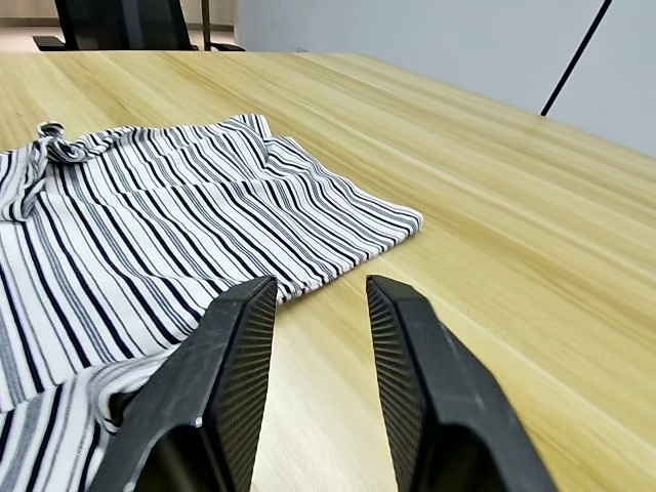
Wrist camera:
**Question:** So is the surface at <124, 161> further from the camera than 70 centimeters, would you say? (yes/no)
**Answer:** No.

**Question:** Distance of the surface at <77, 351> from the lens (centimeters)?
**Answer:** 15.9 centimeters.

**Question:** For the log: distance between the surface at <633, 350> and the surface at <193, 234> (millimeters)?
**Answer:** 338 millimeters.

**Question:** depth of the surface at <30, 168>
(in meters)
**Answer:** 0.245 meters.

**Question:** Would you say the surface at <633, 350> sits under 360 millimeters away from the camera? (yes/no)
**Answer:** Yes.

